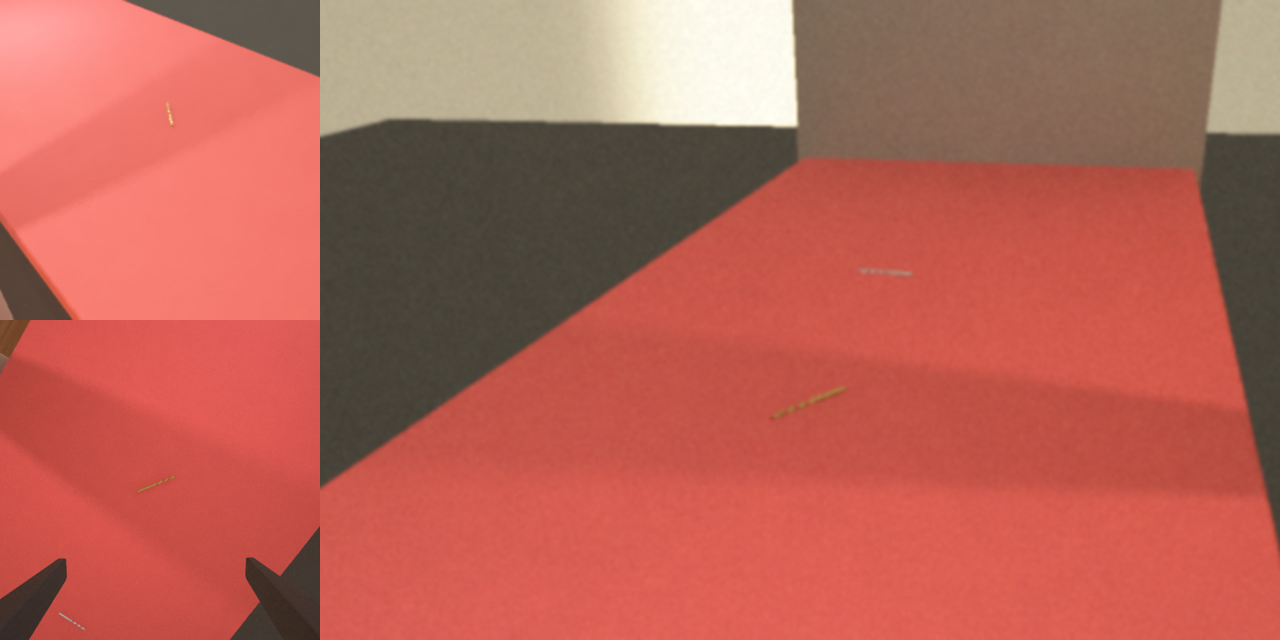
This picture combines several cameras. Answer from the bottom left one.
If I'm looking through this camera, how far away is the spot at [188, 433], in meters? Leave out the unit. 0.406
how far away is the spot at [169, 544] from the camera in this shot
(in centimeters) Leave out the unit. 43.4
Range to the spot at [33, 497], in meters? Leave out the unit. 0.425
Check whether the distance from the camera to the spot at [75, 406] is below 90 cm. yes
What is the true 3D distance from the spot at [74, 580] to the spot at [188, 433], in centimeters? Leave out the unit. 32.3
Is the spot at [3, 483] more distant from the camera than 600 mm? no
